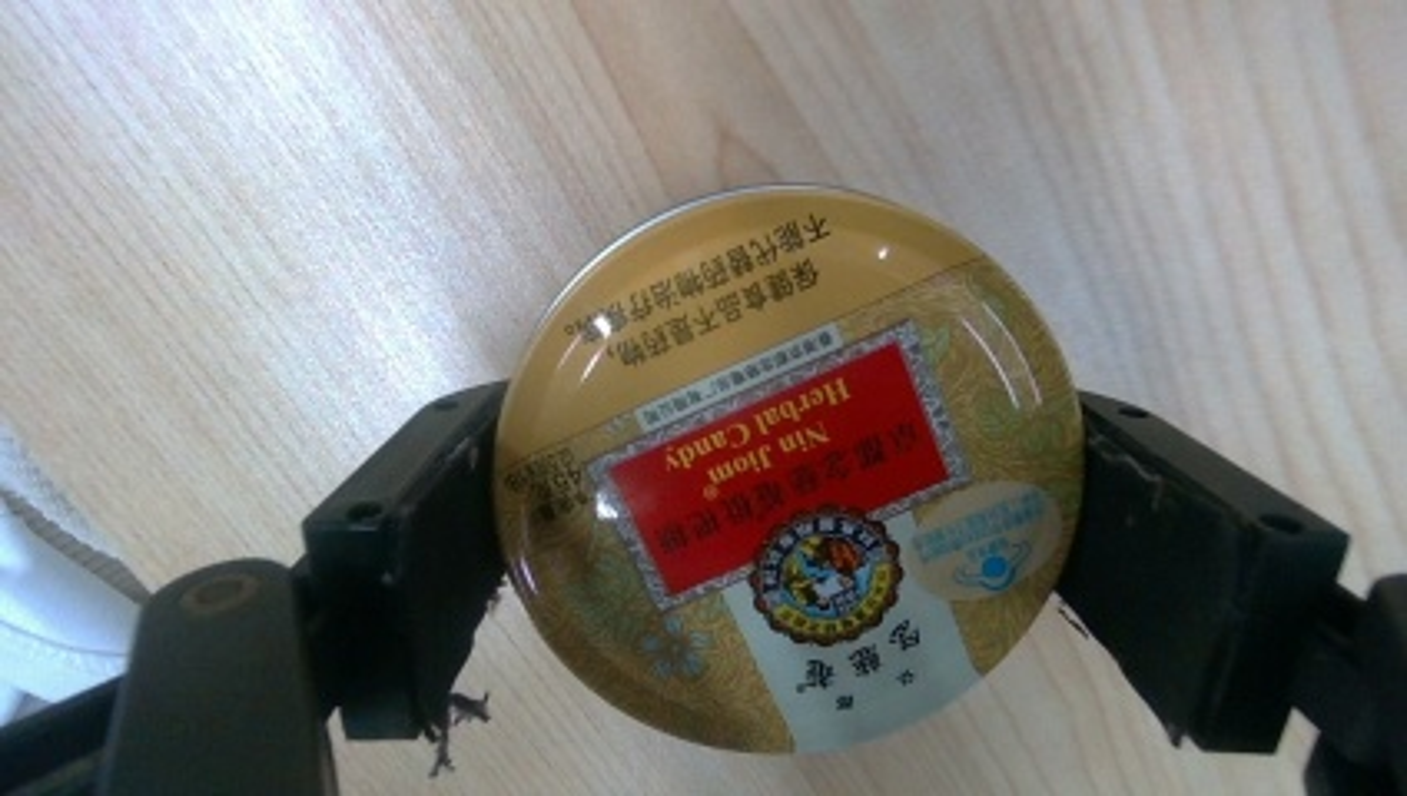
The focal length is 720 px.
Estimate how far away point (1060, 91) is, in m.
0.120
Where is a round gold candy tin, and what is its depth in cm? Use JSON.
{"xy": [788, 462], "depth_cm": 8.1}
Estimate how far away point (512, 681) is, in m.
0.136
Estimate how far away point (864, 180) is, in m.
0.121
